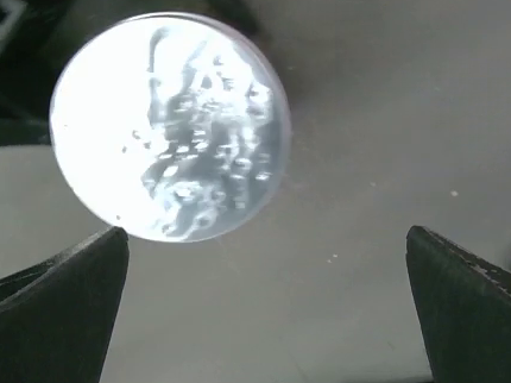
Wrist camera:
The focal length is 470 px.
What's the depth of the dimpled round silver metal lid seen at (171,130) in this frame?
~17 centimetres.

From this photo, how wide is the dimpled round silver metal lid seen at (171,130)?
~9 centimetres.

